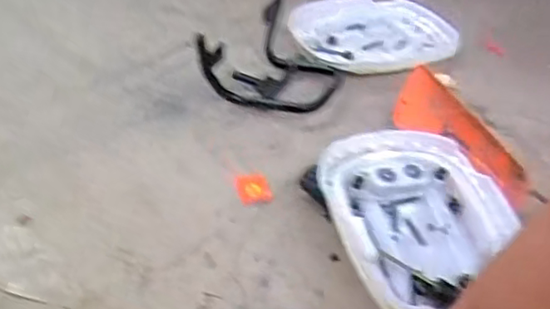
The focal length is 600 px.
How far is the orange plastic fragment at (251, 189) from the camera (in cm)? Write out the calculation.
Edge pixels: (235, 189), (270, 189)
Physical span: about 5.9 cm
Apparent span = 270 - 235 = 35 px
Depth = focal length * physical span / apparent span = 600 * 5.9 / 35 = 101.1 cm
